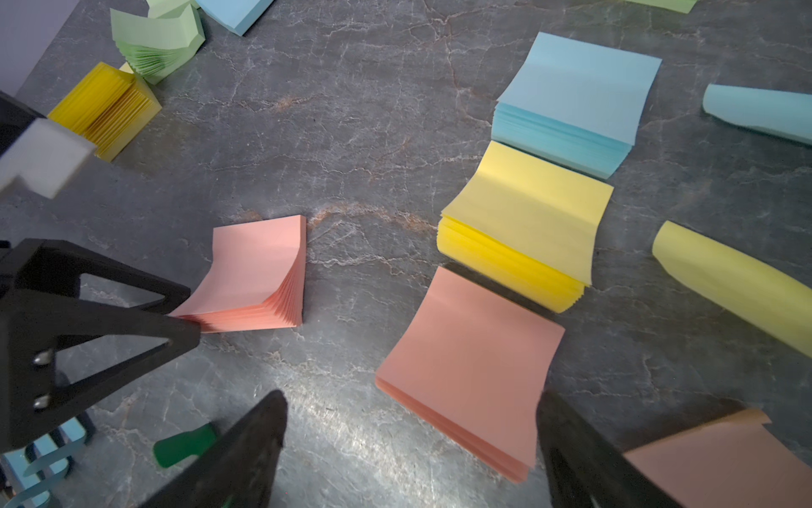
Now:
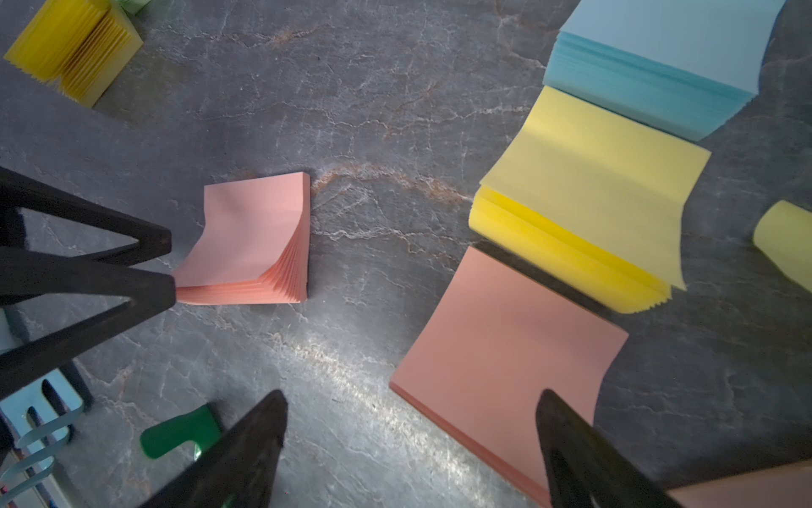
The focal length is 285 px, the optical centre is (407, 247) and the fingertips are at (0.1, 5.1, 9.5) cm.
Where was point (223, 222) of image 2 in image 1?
[230, 258]
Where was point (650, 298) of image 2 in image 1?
[573, 297]
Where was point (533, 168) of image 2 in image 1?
[484, 202]
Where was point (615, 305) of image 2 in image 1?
[553, 306]
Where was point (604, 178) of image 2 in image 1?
[538, 208]
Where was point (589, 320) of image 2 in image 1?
[536, 321]
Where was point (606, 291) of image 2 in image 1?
[546, 296]
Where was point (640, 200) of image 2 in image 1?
[566, 224]
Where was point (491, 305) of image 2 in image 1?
[458, 314]
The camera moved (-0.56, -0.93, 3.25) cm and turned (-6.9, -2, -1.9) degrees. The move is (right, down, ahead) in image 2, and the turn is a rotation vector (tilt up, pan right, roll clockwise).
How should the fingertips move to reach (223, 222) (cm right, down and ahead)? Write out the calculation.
Same point in image 1: (230, 258)
Lens distortion: small
Without the rotation = (230, 258) rotated by (6.9, 2, 1.9) degrees = (243, 218)
Shift in x = 243 - 223 = 20 px
Pixels from centre = 243 - 407 = -164 px
Depth = (focal length × move right - pixels from centre × move ahead) / shift = (285 × (-0.56) - (-164) × 3.25) / 20 = (-159.6 - (-533)) / 20 = 373.4 / 20 = 18.7 cm
Right of the camera ≈ -12.2 cm
Down from the camera ≈ -1.5 cm
From the fingertips = (right, down, depth) - fingertips = (-12.2, -1.5, 18.7) - (0.1, 5.1, 9.5) = (-12.3, -6.6, 9.2) cm
Between the fingers? no
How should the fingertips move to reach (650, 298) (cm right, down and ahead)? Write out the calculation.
Same point in image 1: (573, 297)
Lens distortion: small
Without the rotation = (573, 297) rotated by (6.9, 2, 1.9) degrees = (583, 269)
Shift in x = 583 - 650 = -67 px
Pixels from centre = 583 - 407 = 176 px
Depth = (focal length × move right - pixels from centre × move ahead) / shift = (285 × (-0.56) - 176 × 3.25) / (-67) = (-159.6 - 572) / (-67) = -731.6 / (-67) = 10.9 cm
Right of the camera ≈ 9.3 cm
Down from the camera ≈ 1.8 cm
From the fingertips = (right, down, depth) - fingertips = (9.3, 1.8, 10.9) - (0.1, 5.1, 9.5) = (9.2, -3.3, 1.4) cm
Between the fingers? no
